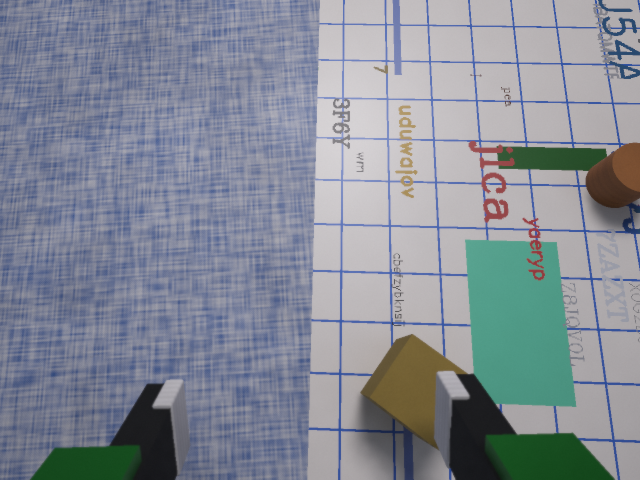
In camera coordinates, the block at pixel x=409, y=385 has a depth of 19.2 centimetres.
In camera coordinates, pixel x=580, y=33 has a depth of 28.6 centimetres.
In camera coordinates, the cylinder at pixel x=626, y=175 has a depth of 23.6 centimetres.
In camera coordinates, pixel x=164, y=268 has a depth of 24.1 centimetres.
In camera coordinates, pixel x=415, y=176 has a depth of 25.8 centimetres.
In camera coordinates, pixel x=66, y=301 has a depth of 23.5 centimetres.
